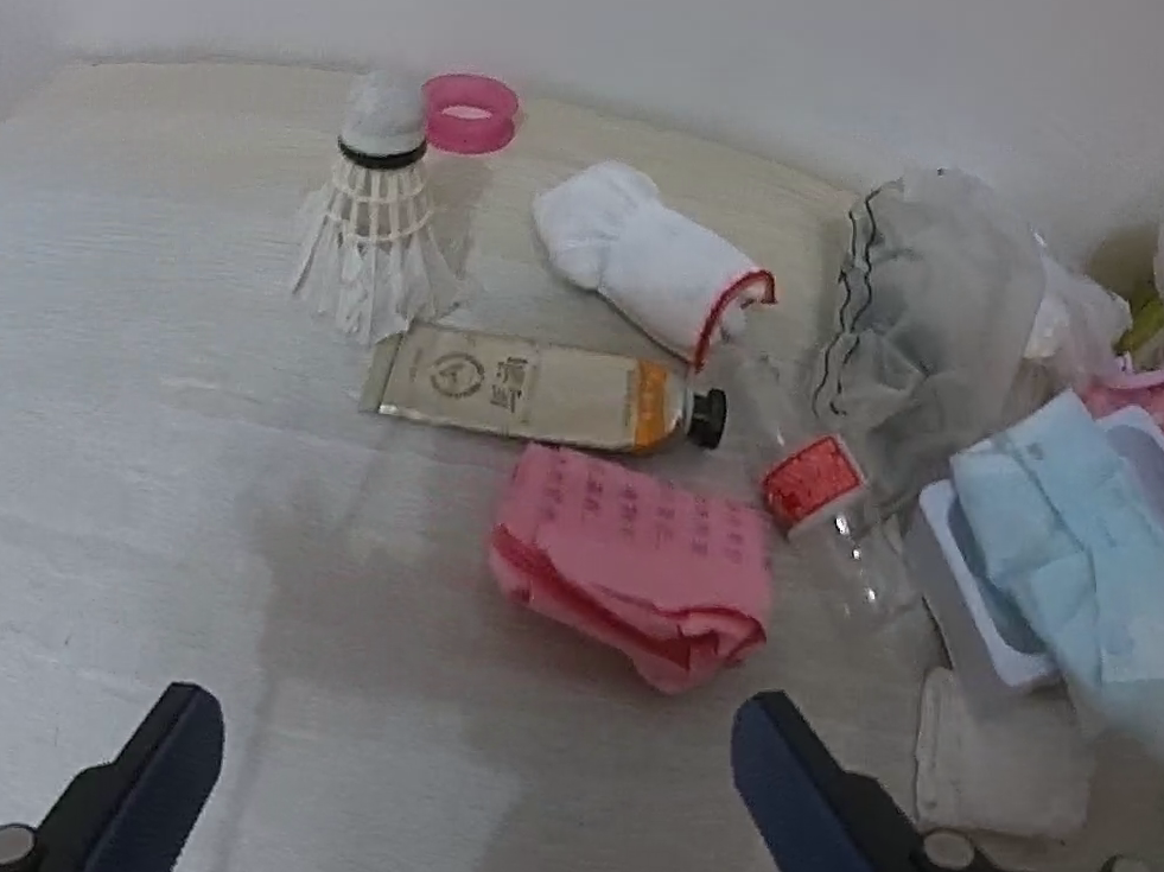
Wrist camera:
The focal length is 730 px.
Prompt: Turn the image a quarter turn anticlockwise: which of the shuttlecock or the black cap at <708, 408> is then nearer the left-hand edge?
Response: the shuttlecock

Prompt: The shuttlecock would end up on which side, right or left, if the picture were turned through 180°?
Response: right

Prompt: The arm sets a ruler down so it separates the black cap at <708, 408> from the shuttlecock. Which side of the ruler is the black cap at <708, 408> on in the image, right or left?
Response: right

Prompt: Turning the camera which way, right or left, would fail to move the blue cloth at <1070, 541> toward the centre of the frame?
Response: left

